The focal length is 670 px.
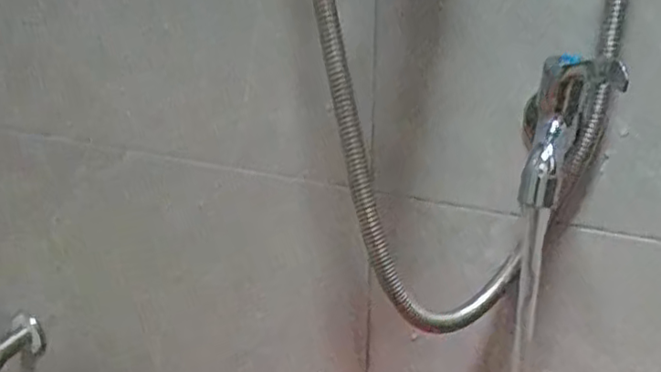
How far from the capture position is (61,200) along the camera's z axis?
67.2cm

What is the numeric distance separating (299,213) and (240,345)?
0.597 ft

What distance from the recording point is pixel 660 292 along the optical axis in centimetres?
44.1

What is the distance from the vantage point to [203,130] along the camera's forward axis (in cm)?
54.9

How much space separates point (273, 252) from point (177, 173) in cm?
10.8

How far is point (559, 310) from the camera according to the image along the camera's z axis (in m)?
0.47

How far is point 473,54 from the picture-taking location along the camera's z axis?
44.0 centimetres

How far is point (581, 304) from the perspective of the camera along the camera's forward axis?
46.6 centimetres

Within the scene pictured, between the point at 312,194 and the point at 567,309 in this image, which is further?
the point at 312,194

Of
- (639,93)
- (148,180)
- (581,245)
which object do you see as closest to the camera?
(639,93)

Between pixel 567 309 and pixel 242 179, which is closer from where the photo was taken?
pixel 567 309

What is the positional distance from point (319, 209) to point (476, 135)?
143 mm

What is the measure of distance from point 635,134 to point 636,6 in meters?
0.08

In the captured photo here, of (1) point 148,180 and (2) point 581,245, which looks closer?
(2) point 581,245

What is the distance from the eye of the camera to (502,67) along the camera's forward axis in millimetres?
436

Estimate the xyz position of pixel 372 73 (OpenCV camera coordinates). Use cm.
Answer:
(2.9, -7.9, 46.6)

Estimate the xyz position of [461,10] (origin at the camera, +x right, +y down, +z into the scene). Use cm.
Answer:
(8.4, -11.3, 42.9)

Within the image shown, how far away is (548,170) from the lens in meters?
0.37

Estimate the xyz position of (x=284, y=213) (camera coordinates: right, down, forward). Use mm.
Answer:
(-38, 23, 556)

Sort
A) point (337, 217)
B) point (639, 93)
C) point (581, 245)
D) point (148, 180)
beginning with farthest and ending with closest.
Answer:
point (148, 180) > point (337, 217) > point (581, 245) > point (639, 93)

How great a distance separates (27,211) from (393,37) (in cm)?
46.1

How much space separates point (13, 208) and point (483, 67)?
1.739 feet

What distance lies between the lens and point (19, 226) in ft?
2.39
